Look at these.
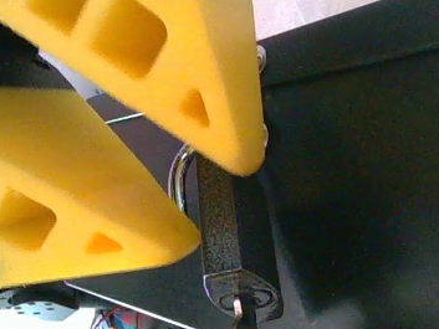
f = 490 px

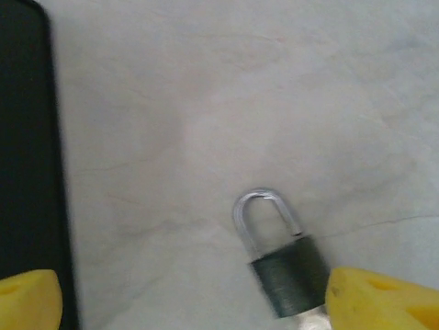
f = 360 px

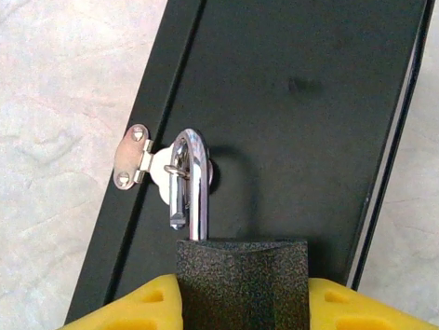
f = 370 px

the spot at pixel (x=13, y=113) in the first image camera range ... 4.0 in
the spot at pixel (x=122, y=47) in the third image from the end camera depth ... 3.2 in
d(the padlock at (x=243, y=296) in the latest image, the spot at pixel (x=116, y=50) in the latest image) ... 14.3 in
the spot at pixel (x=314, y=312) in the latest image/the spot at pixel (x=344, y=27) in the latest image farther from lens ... the spot at pixel (x=344, y=27) in the latest image
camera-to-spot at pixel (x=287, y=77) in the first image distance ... 5.3 in
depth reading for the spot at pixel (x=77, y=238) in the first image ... 3.5 in
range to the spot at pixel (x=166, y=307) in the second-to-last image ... 7.9 in
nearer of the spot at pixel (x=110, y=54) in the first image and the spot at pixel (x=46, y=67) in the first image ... the spot at pixel (x=110, y=54) in the first image
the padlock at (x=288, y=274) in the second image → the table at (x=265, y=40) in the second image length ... 4.5 in
